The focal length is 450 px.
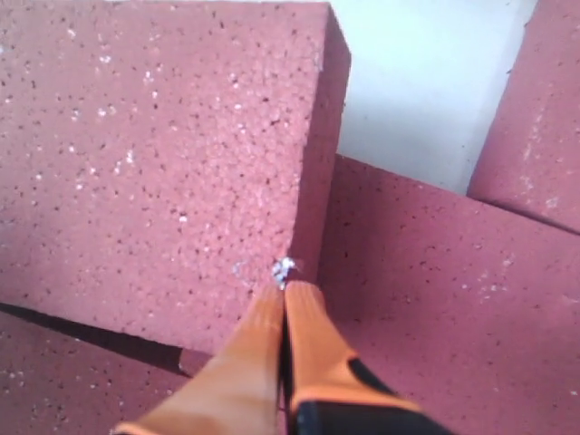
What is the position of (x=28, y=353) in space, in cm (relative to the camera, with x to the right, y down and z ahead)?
(-12.2, 7.3, 21.2)

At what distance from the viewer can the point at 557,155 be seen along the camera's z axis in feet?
0.649

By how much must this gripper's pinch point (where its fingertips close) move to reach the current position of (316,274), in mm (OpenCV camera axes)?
(13, 2, 83)

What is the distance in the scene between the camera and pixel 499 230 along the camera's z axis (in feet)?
0.660

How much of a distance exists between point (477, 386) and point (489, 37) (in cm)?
17.8

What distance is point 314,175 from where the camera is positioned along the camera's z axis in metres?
0.162

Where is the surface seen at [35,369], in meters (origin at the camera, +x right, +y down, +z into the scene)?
(-0.119, 0.080, 0.212)

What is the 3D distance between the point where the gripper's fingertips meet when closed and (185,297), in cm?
5.1

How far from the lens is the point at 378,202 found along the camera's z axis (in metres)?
0.203

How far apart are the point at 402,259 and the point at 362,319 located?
0.033 metres

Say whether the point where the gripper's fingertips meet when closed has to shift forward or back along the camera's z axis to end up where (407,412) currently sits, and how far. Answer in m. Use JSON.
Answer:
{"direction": "back", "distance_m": 0.055}

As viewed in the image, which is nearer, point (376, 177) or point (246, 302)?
point (246, 302)

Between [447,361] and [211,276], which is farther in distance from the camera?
[447,361]

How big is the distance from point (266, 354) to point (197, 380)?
0.014 meters

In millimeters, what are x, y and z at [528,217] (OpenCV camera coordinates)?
(108, 8, 203)

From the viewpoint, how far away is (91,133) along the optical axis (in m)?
0.167

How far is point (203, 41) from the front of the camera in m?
0.156

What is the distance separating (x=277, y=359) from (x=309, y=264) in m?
0.090

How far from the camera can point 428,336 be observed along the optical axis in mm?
206

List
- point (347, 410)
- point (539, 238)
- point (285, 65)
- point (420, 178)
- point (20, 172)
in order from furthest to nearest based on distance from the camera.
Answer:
point (420, 178) > point (539, 238) > point (20, 172) > point (285, 65) > point (347, 410)

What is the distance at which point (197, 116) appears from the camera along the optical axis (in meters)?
0.156

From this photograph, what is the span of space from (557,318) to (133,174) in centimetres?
19.2

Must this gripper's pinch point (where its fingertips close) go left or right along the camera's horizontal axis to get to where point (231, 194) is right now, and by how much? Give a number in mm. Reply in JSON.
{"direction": "left", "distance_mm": 19}

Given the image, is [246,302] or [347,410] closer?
[347,410]

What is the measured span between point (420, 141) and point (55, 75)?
17.8cm

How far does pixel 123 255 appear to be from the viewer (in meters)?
0.163

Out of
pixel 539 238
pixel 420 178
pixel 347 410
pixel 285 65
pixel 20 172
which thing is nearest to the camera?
pixel 347 410
